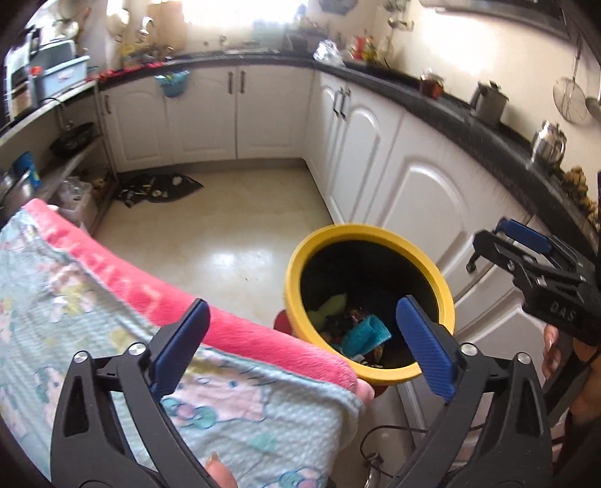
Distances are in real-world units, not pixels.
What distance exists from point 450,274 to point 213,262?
0.861 meters

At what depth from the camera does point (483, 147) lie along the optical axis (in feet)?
0.848

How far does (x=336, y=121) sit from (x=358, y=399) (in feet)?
3.194

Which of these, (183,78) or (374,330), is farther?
(183,78)

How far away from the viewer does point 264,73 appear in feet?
3.229

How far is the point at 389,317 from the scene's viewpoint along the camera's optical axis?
0.448 m

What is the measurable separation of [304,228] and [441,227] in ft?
2.532

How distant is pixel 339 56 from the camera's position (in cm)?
98.8

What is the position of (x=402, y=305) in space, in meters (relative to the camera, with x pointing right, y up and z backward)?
(0.051, -0.033, -0.104)

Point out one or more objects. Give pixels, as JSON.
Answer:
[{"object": "pale floral cloth", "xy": [56, 301]}]

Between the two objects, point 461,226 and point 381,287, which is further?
point 381,287

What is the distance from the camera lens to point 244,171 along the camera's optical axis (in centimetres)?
143.4

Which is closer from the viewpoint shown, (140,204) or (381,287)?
(381,287)

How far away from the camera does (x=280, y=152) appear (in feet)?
4.535

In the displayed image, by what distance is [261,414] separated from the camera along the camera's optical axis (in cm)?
15.3

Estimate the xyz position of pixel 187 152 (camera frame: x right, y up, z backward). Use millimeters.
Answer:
(-686, 530, -1224)

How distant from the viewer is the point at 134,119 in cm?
94.8

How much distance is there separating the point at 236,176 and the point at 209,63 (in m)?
0.728
